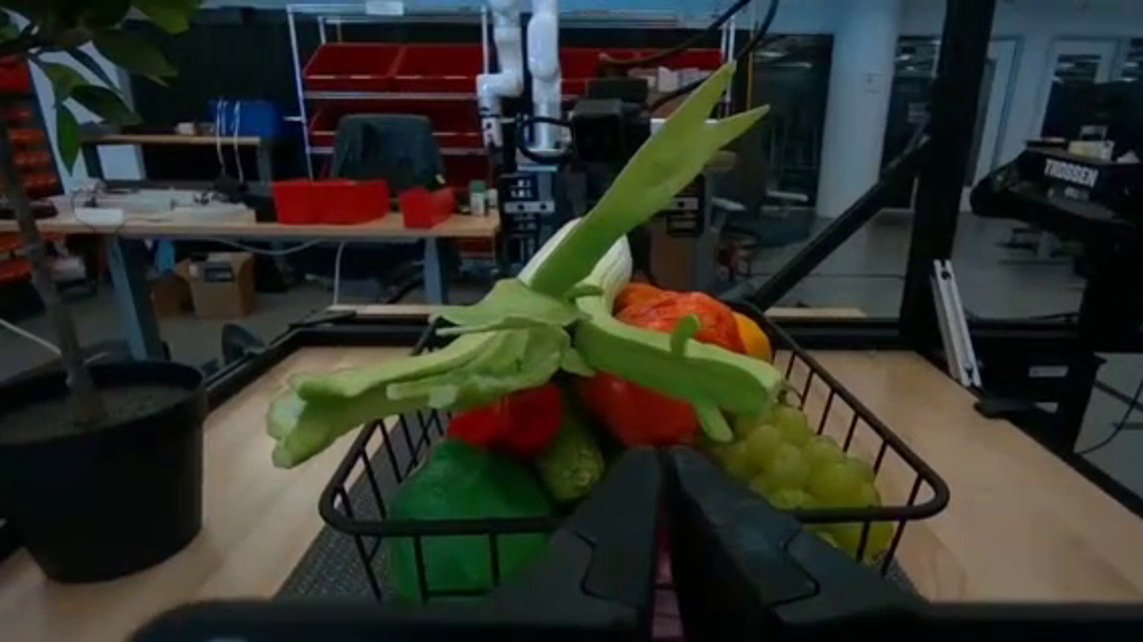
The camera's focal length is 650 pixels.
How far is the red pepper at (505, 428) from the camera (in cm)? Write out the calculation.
Actual span ~ 4.3 cm
Edges: (459, 440), (560, 415)
Span in the image = sqrt((560 - 459)**2 + (440 - 415)**2) = 104 px
Depth = focal length * actual span / span in the image = 650 * 4.3 / 104 = 26.9 cm
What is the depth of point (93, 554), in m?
0.358
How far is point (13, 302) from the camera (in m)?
3.527
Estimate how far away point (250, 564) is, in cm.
38.2
